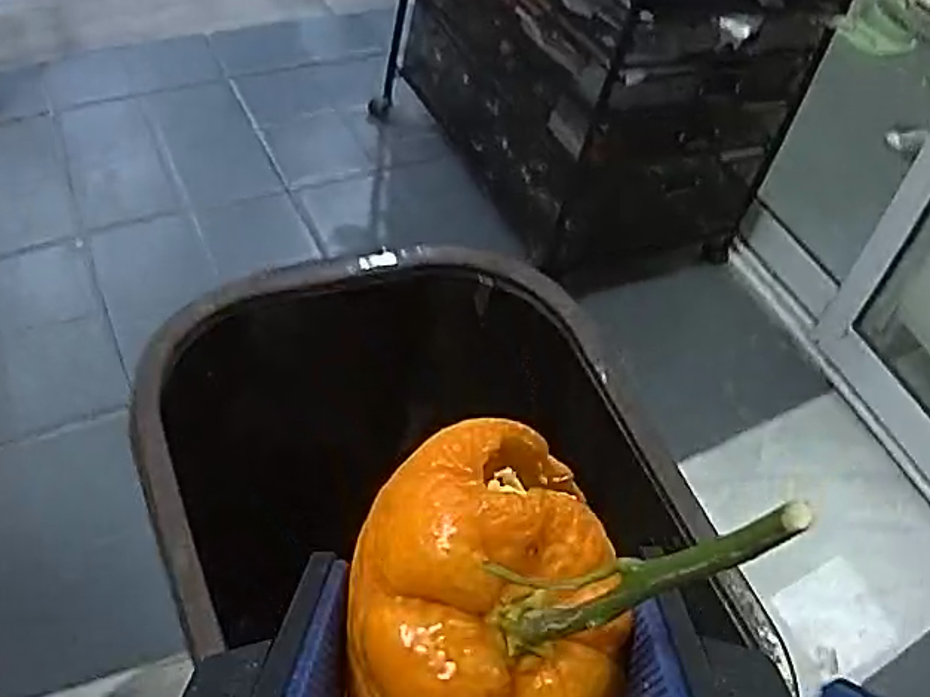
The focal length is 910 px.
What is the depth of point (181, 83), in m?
1.37
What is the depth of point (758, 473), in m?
1.07
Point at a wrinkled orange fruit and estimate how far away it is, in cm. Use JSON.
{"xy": [482, 687], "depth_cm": 10.0}
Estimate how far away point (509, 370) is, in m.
0.46
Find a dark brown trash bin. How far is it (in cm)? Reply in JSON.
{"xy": [178, 479], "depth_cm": 33.8}
